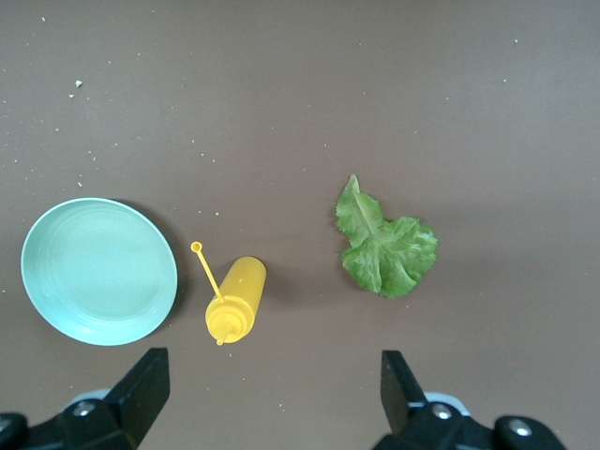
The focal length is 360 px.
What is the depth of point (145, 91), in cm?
44.0
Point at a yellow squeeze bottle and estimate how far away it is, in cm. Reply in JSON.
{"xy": [232, 309], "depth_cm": 34.0}
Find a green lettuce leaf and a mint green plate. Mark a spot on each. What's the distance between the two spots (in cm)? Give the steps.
Green lettuce leaf: at (388, 257), depth ≈ 47.4 cm
Mint green plate: at (98, 269), depth ≈ 47.9 cm
Gap across the image ≈ 38.3 cm
Depth gap = 47.9 − 47.4 = 0.5 cm
Straight-line distance = √(gap across the image² + depth gap²) = √(38.3² + 0.5²) = 38.3 cm
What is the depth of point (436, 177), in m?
0.47
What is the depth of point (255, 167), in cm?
46.0
